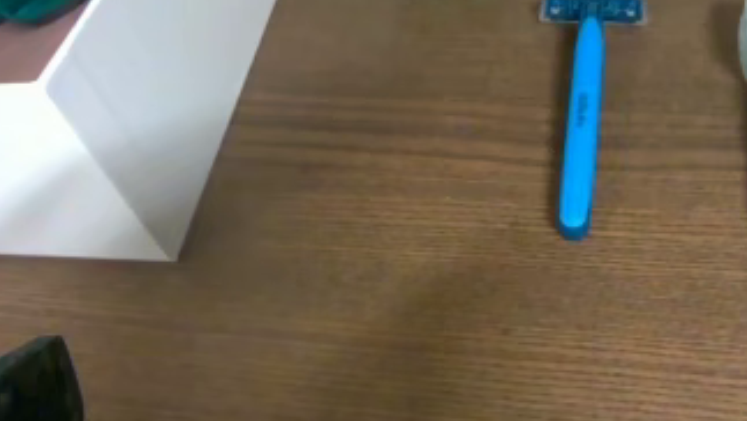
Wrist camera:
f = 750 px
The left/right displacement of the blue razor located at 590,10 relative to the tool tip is 0.062 metres right.
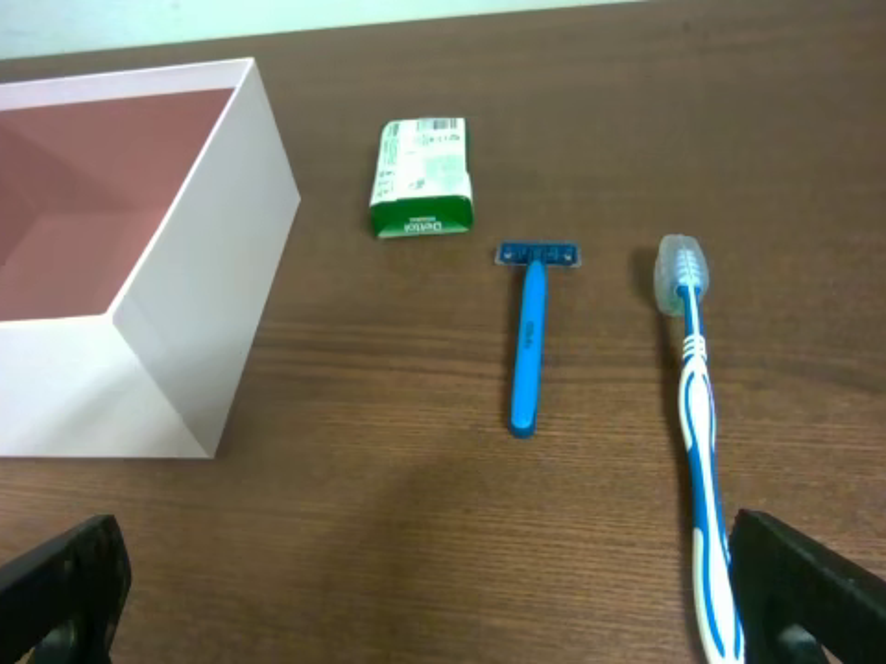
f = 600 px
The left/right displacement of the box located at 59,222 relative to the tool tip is 0.244 metres left.
